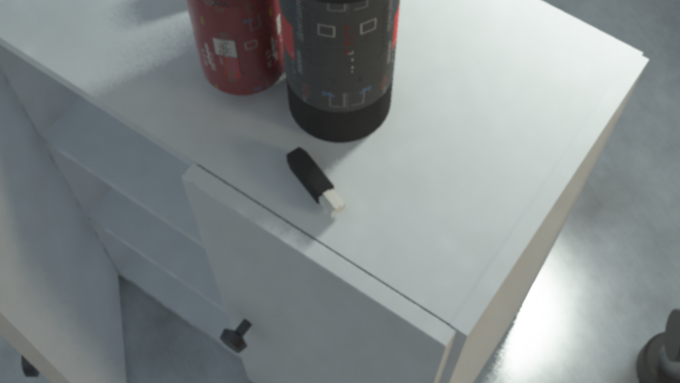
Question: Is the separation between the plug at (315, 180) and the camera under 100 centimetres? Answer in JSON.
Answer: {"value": true}

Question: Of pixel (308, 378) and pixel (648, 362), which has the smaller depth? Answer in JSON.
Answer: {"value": "pixel (308, 378)"}

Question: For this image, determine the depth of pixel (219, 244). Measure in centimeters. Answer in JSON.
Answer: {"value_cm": 68.7}

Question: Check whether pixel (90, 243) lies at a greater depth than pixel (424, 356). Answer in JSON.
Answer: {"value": true}

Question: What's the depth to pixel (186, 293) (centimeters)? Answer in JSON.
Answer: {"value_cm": 109.8}

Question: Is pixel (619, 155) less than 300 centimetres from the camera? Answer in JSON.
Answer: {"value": true}

